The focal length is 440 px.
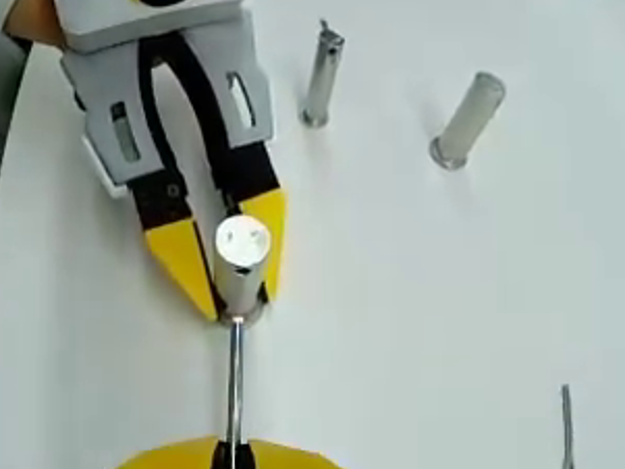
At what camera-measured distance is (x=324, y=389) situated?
19.2 centimetres

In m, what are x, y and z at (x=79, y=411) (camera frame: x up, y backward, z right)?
(-0.079, -0.163, -0.099)

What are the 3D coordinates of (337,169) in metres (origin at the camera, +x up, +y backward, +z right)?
(0.037, -0.251, 0.015)

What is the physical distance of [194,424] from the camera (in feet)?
0.565

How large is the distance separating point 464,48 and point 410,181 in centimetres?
17.4

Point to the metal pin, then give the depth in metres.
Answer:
(241, 250), 0.145 metres

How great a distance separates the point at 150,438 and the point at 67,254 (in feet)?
0.334

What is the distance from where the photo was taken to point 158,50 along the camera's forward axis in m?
0.178

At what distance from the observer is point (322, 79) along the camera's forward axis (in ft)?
0.764

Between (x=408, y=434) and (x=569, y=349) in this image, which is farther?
(x=569, y=349)

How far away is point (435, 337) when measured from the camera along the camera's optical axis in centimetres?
21.4

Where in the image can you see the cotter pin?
(231, 378)

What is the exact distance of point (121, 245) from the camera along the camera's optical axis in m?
0.205

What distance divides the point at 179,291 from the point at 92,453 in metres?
0.086

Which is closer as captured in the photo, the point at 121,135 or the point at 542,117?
the point at 121,135

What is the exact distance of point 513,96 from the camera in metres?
0.327

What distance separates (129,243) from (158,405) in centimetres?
8.2

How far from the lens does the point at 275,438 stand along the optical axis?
176 millimetres

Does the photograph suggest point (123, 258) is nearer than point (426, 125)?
Yes
